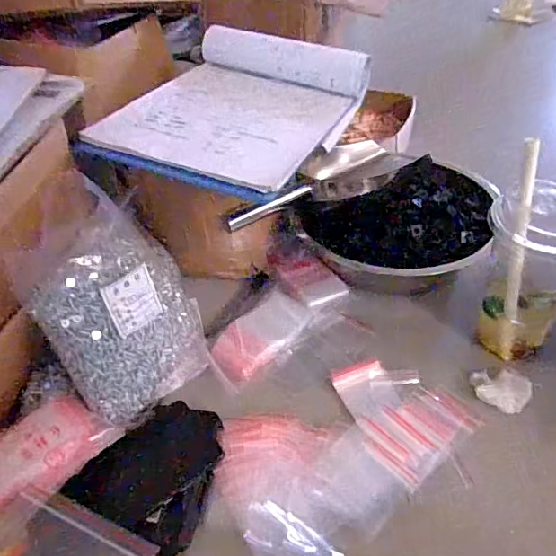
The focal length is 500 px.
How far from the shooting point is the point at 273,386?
0.49 m

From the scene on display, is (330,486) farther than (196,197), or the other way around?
(196,197)

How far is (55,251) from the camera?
0.44 m

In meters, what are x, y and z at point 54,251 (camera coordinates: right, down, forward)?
(-0.194, -0.023, 0.440)

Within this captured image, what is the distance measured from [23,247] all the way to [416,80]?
49.72 inches

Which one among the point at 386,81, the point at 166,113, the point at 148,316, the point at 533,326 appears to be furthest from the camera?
the point at 386,81

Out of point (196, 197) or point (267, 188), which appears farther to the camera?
point (196, 197)

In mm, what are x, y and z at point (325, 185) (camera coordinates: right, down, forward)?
(55, -107, 584)

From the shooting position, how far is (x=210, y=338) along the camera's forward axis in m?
0.53

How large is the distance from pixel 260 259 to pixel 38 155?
0.26 m

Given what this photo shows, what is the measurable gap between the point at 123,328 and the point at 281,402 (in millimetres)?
164

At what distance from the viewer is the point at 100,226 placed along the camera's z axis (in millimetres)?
491

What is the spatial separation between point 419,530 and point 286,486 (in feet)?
0.36

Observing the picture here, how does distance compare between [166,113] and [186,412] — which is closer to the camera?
[186,412]

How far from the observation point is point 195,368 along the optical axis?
51.7cm

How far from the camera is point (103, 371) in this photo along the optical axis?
43.0 centimetres

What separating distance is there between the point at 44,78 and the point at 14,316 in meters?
0.24

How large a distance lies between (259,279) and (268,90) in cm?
24.0

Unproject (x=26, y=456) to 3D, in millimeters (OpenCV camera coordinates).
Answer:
(-201, 143, 405)

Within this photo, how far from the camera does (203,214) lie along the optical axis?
1.904 ft

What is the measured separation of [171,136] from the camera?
0.51 meters

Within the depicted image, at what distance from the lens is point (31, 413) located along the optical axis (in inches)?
16.86

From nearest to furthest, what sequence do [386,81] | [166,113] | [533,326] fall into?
1. [533,326]
2. [166,113]
3. [386,81]
